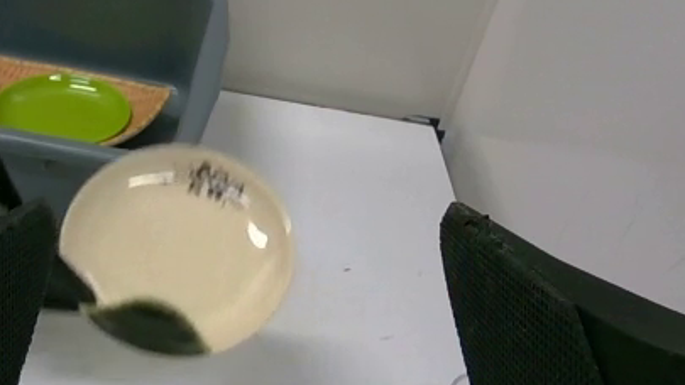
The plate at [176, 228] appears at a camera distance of 44.9 centimetres.
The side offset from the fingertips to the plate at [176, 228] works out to 6.0 centimetres to the left.
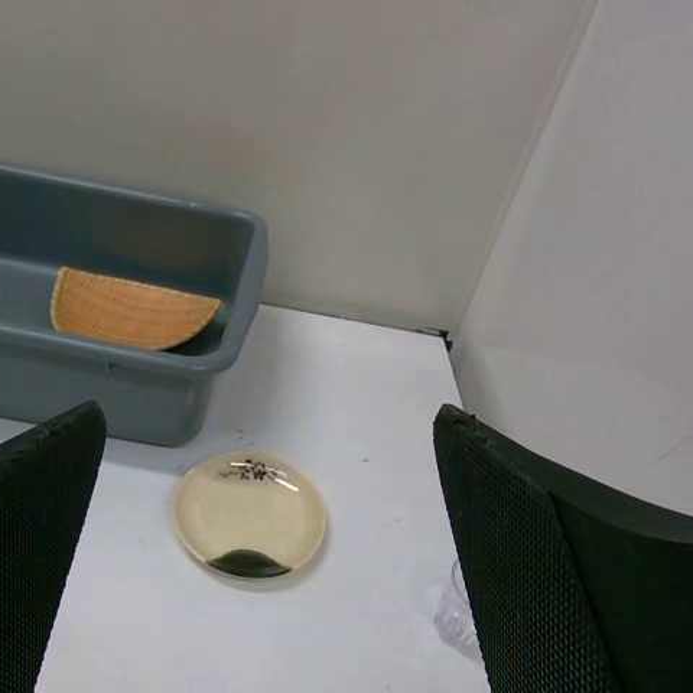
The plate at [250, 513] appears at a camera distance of 56.5 centimetres.
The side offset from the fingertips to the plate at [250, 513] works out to 3.5 centimetres to the left.
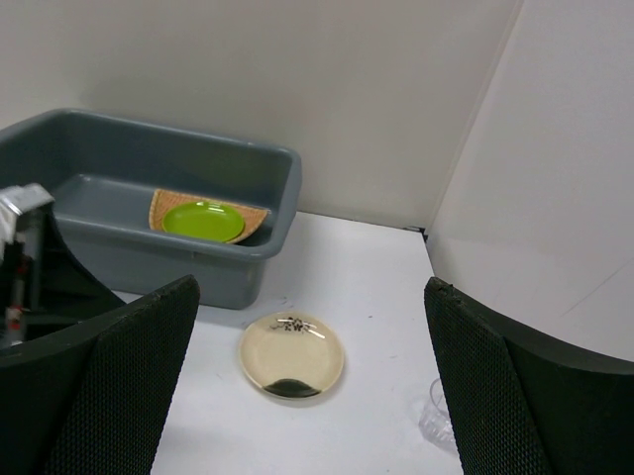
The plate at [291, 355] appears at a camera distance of 56.3 centimetres.
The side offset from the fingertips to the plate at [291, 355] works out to 4.4 centimetres to the left.
